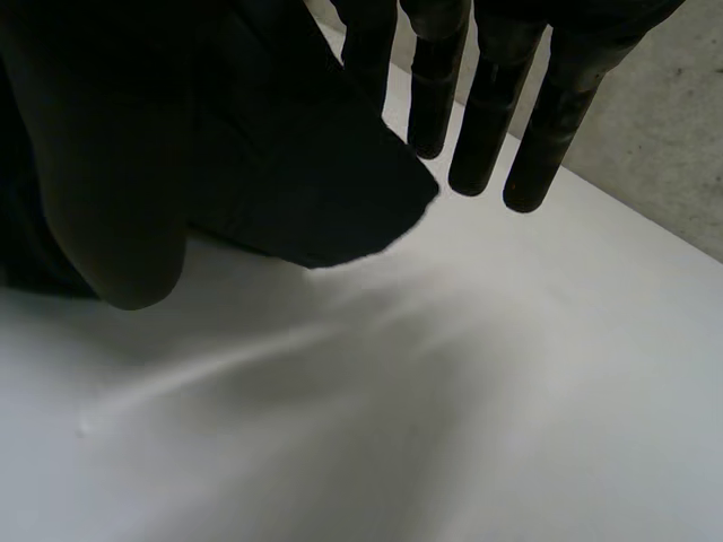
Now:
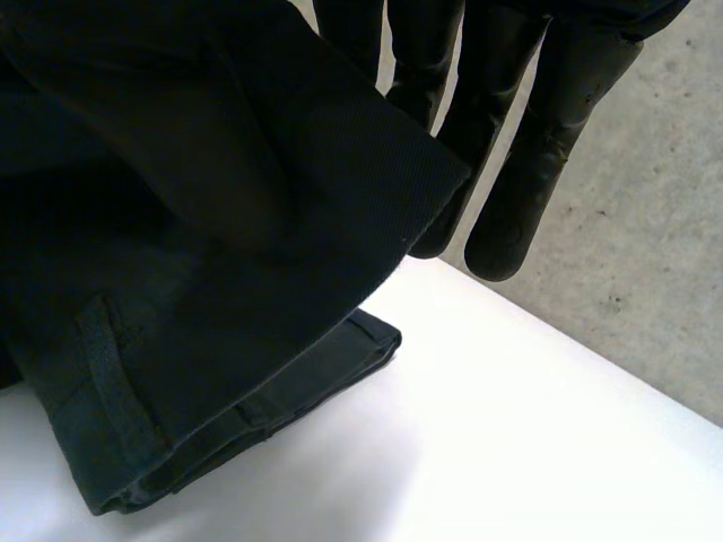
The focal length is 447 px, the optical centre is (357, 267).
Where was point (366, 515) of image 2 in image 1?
[355, 318]
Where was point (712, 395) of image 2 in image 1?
out of view
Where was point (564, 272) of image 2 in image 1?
[662, 150]
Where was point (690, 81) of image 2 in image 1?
out of view
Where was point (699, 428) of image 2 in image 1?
out of view
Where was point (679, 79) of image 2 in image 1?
out of view
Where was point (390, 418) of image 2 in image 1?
[407, 255]
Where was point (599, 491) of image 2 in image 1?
[630, 354]
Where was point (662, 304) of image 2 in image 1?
out of view
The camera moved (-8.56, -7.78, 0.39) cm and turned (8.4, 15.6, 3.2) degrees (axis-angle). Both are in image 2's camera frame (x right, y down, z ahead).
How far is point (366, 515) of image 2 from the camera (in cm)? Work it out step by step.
Match in image 1: (355, 318)
Lens distortion: small
Corrected for the turn = (355, 318) rotated by (-8.4, -15.6, -3.2) degrees = (233, 393)
Shift in x = 233 − 366 = -133 px
Pixels from centre = 233 − 357 = -124 px
Depth = (focal length × move right − pixels from centre × move ahead) / shift = (447 × (-8.56) − (-124) × 0.39) / (-133) = (-3826.32 − (-48.36)) / (-133) = -3777.96 / (-133) = 28.4 cm
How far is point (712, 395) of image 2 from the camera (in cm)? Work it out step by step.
Match in image 1: out of view, so can't triangulate
Estimated depth ≈ 54.9 cm
